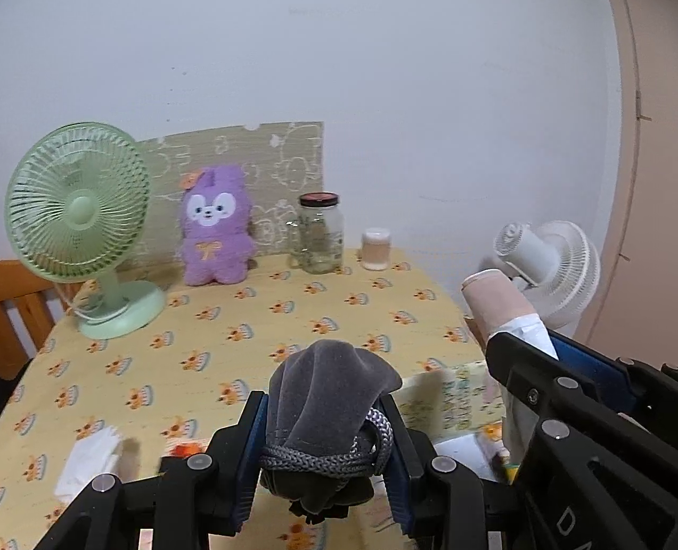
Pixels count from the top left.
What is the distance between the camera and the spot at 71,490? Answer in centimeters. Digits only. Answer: 14.0
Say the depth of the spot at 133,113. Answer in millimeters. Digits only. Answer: 484
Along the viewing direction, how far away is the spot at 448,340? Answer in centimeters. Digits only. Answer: 41.9
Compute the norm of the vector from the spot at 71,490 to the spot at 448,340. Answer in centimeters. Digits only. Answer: 45.0
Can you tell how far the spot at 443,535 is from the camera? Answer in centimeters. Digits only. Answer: 4.7
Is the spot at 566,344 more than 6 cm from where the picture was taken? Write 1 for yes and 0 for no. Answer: 1
